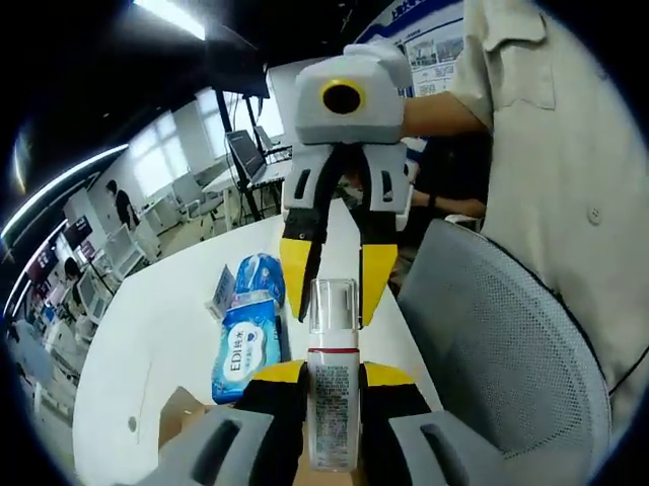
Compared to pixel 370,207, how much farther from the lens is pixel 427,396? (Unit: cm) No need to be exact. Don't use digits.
ten centimetres
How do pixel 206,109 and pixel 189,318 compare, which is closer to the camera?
pixel 189,318
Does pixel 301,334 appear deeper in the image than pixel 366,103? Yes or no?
yes
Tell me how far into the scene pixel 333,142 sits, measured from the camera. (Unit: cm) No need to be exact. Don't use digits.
fourteen centimetres
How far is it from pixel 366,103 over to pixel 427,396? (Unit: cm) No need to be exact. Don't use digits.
thirty-one centimetres
